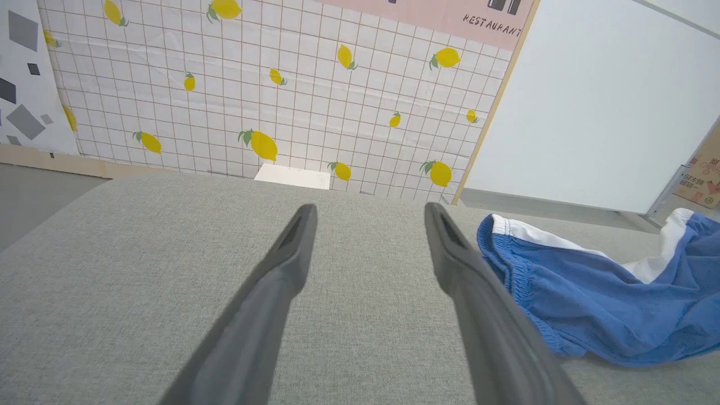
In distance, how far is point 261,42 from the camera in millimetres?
731

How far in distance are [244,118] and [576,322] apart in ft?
2.857

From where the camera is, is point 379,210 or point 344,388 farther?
point 379,210

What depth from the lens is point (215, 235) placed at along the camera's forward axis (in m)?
0.284

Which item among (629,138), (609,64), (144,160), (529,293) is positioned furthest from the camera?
(629,138)

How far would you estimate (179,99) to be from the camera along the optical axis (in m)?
0.794

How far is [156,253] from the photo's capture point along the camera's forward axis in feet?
0.827

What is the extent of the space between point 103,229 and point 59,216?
0.063 m

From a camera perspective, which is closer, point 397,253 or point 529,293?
point 529,293

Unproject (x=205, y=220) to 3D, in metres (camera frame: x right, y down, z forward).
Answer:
(-0.167, 0.032, 0.304)

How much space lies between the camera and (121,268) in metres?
0.232

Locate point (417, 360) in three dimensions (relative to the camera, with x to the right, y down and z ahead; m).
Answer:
(0.045, 0.126, 0.203)

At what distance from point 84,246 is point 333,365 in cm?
25.6

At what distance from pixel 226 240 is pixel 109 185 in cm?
20.4

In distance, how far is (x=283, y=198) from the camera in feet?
1.219

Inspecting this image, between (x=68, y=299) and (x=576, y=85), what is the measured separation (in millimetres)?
1400

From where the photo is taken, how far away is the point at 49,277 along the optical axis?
21.5 centimetres

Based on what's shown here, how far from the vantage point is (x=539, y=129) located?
108.6cm

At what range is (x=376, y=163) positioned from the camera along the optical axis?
3.053 ft

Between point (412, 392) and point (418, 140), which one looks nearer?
point (412, 392)

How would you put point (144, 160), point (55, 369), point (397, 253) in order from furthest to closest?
point (144, 160) → point (397, 253) → point (55, 369)

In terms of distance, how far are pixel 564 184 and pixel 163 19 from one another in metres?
1.586

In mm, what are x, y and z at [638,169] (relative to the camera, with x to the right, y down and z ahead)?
(1290, -104, 1202)
